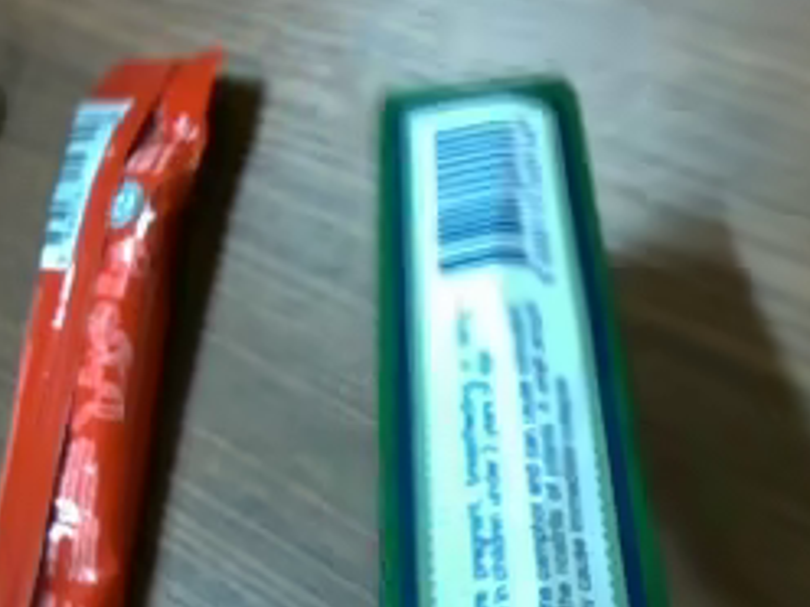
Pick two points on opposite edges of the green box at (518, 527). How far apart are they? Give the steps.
Actual span ≈ 2.3 cm
Endpoints: (383, 543), (649, 512)
Span in the image = √((649 − 383)² + (543 − 512)²) = 268 px
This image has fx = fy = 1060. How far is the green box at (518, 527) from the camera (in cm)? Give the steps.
Depth = focal length × actual span / span in the image = 1060 × 2.3 / 268 = 9.1 cm
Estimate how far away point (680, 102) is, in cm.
15.1
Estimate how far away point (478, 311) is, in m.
0.100
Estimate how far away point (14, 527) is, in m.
0.173
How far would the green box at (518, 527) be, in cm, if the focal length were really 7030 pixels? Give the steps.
Depth = focal length × actual span / span in the image = 7030 × 2.3 / 268 = 60.3 cm
